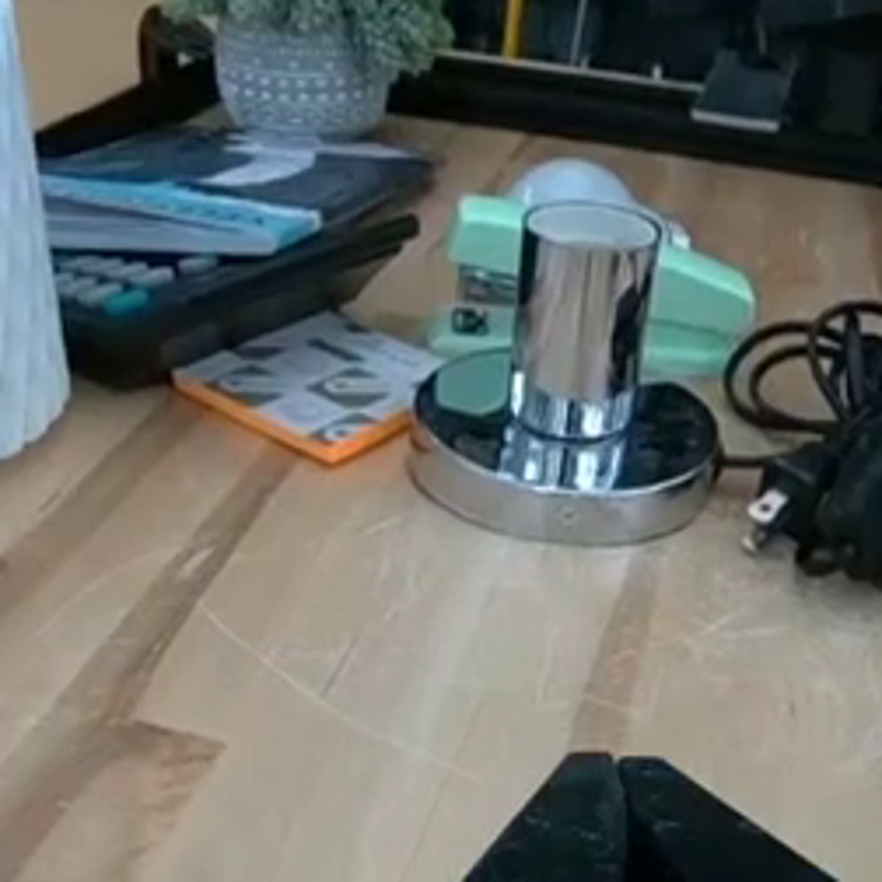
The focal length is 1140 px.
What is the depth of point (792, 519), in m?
0.331
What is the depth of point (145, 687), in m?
0.273
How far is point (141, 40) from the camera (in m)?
0.748
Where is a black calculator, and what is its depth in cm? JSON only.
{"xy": [162, 309], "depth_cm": 35.9}
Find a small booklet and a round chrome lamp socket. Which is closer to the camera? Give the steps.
Small booklet: pixel (316, 386), depth ≈ 38.6 cm
Round chrome lamp socket: pixel (565, 449), depth ≈ 33.9 cm
Depths: 33.9 < 38.6
Answer: round chrome lamp socket
